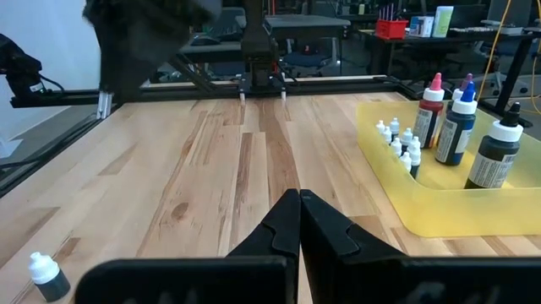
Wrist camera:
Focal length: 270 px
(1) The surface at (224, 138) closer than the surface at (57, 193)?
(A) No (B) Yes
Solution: A
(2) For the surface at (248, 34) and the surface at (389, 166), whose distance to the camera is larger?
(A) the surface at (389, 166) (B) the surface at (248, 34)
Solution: B
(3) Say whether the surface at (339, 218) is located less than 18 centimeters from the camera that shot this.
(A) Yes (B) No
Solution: A
